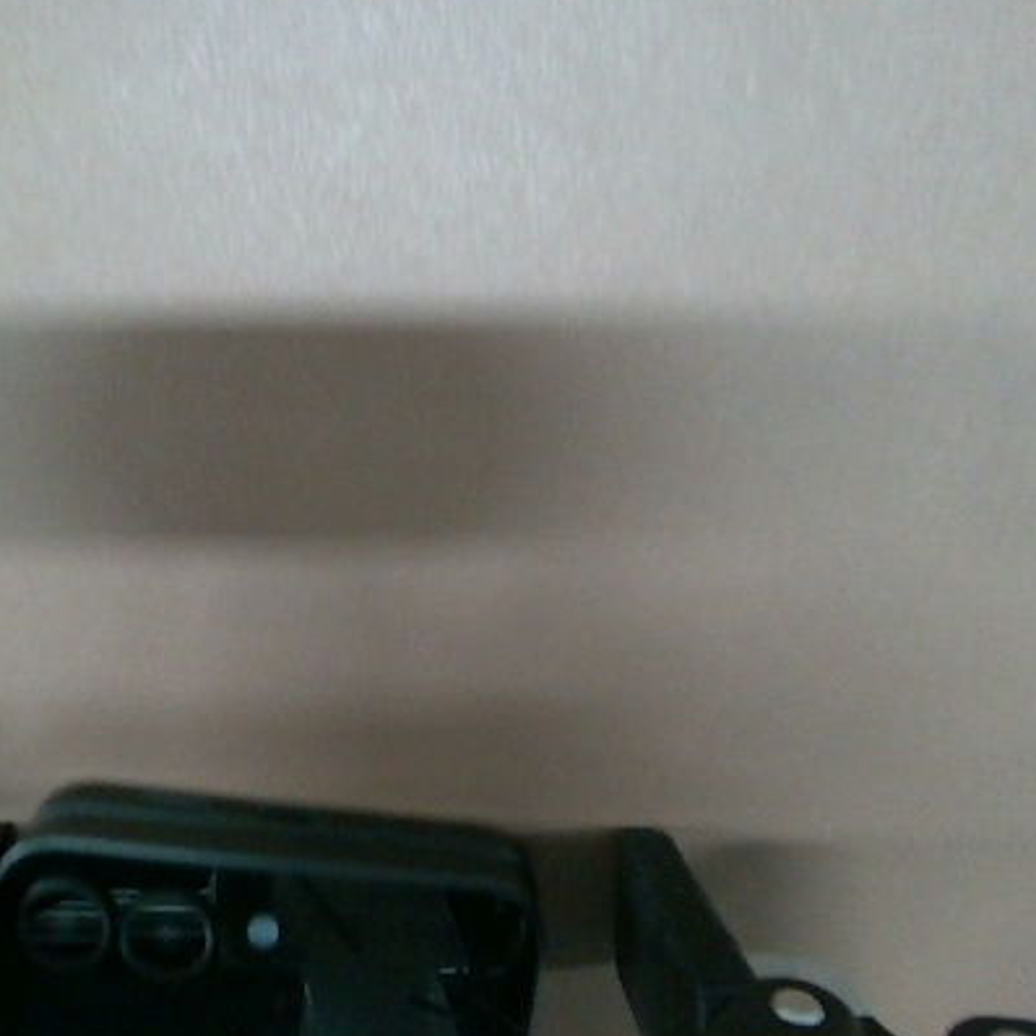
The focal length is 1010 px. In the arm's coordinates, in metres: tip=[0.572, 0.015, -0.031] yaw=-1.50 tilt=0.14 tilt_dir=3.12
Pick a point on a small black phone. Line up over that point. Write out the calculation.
Small black phone: at (269, 946)
Spot straight below the gripper: (317, 856)
Offset right in the picture ≈ -0.003 m
Offset up in the picture ≈ 0.010 m, ignoring height (the point only appears below the landing spot because of the viewpoint)
Picture right, in the arm's axes = (cos(yaw), sin(yaw)) = (cos(-1.50), sin(-1.50)) = (0.071, -0.997)
Picture up, in the arm's axes = (-sin(yaw), cos(yaw)) = (0.997, 0.071)
Move = offset right × picture right + offset up × picture up = -0.003 × (0.071, -0.997) + 0.010 × (0.997, 0.071) = (0.010, 0.004) m
Goal = tip + move = (0.572, 0.015) + (0.010, 0.004) = (0.582, 0.019) m
Distance to move = √(0.010² + 0.004²) = 0.011 m
Lined up already (within 0.02 m)? 0.011 < 0.02, so yes
